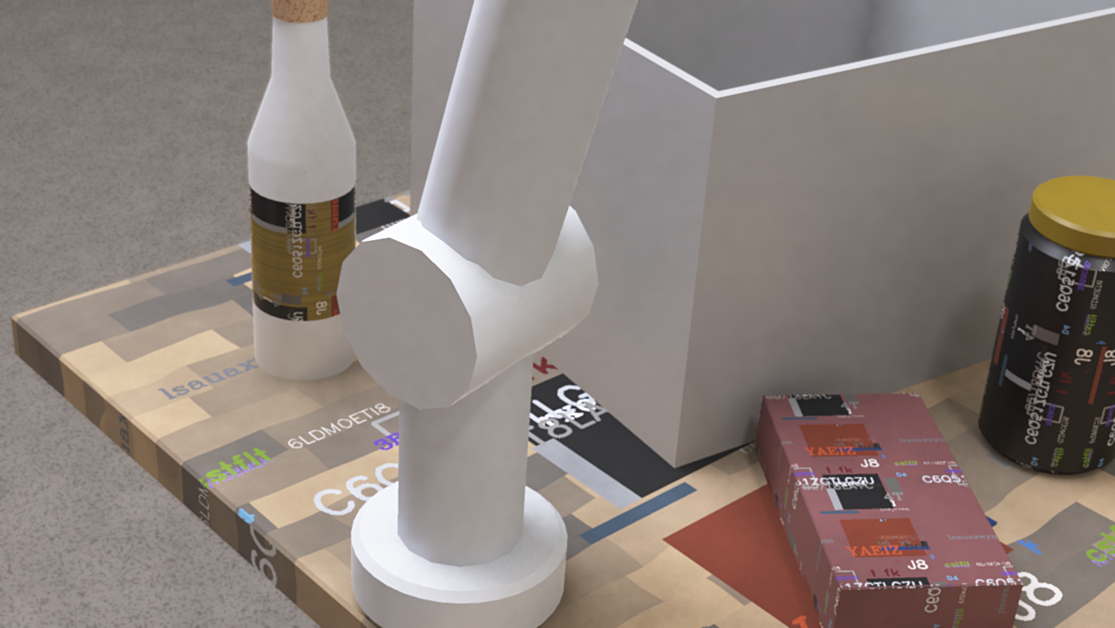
The picture puts the box near column 882, row 515 at a depth of 86 cm.
The depth of the surface at column 1060, row 288 is 91 cm.
Measured point to point, the box near column 882, row 515 and the bottle near column 300, row 202 are 36 cm apart.
The 3D distance between the surface at column 847, row 374 and the surface at column 611, row 168 comes to 19 cm.
Between the surface at column 781, row 68 and the surface at column 847, row 374, the greater distance from the camera belongs to the surface at column 781, row 68.
The Euclidean distance from the surface at column 1060, row 288 to the surface at column 126, row 308 measures 55 cm.
The surface at column 611, row 168 is more remote from the camera than the surface at column 860, row 582 by 12 cm.
The distance from the camera to the bottle near column 300, row 202 comes out to 95 cm.
